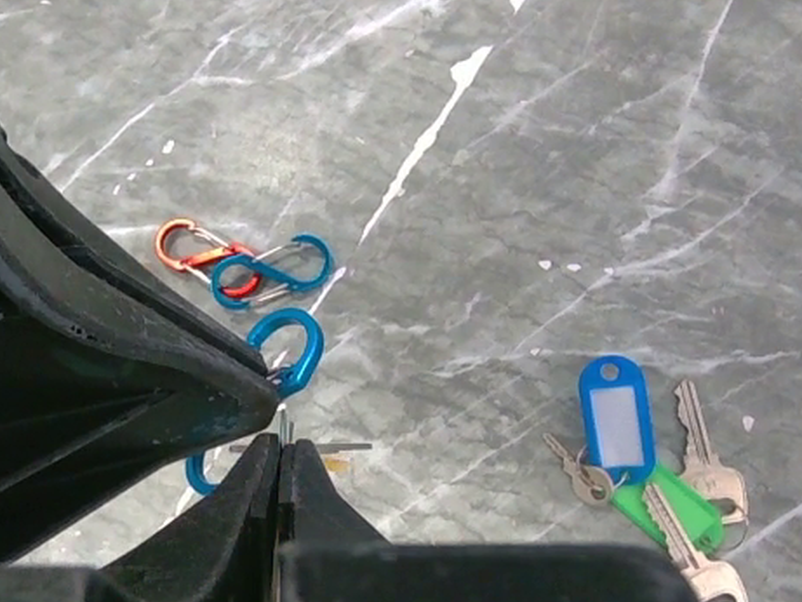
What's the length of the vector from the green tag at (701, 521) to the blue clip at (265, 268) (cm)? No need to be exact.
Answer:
19 centimetres
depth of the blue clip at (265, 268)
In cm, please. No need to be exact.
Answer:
28 centimetres
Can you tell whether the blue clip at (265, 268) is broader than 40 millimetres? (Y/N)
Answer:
N
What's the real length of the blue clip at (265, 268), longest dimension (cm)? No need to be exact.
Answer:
5 centimetres
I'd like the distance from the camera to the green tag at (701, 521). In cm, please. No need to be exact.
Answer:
24 centimetres
